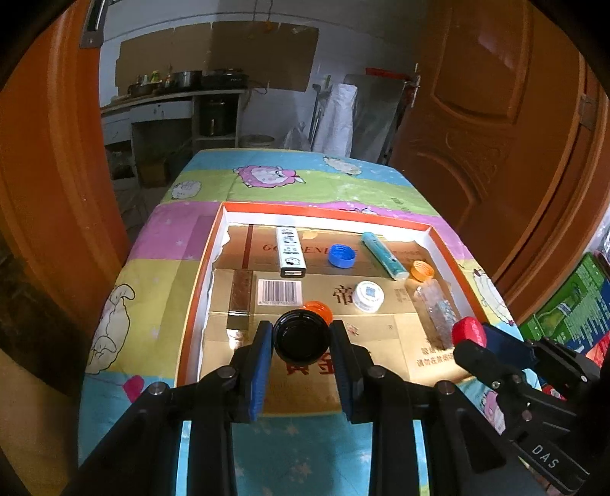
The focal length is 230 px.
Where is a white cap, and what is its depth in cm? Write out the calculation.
Pixel: (367, 293)
Opposite edges: (355, 288), (381, 304)
Apparent size = sqrt((381 - 355)**2 + (304 - 288)**2) = 31 px
Real size ~ 3.0 cm
Distance from the camera = focal length * real size / apparent size = 230 * 3.0 / 31 = 22.3 cm
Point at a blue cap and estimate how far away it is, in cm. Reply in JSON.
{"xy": [342, 255], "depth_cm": 26.7}
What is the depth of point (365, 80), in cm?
138.5
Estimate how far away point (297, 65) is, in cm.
143.5
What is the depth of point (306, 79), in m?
1.550
